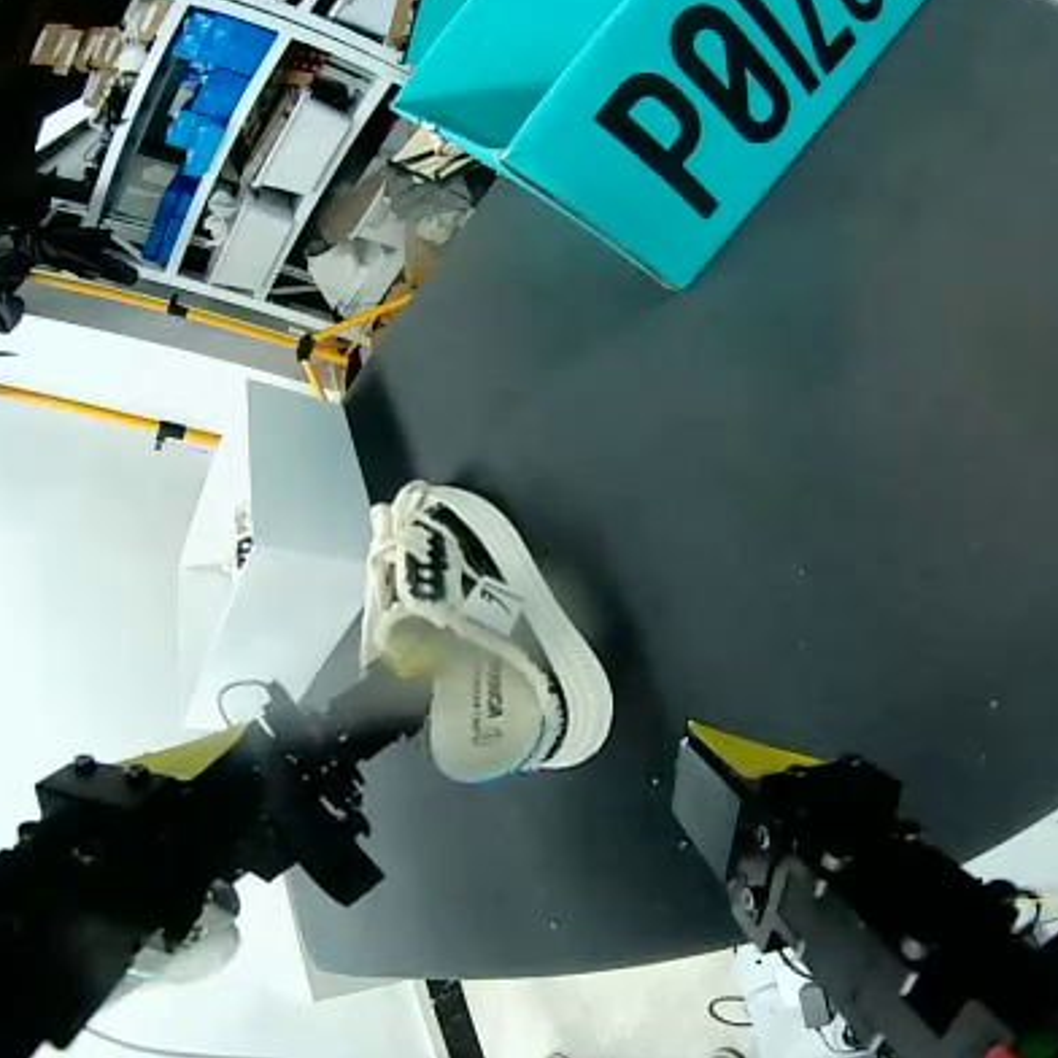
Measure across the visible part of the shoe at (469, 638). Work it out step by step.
Actual size ~ 10.1 cm
Opposite edges: (408, 678), (549, 588)
Apparent size = sqrt((549 - 408)**2 + (678 - 588)**2) = 167 px
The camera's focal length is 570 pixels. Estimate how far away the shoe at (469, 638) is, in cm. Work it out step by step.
Distance = focal length * actual size / apparent size = 570 * 10.1 / 167 = 34.5 cm
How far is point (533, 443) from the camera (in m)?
0.41
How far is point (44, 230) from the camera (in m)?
1.40
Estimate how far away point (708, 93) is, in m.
0.21
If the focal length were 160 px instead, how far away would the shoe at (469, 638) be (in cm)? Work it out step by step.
Distance = focal length * actual size / apparent size = 160 * 10.1 / 167 = 9.7 cm
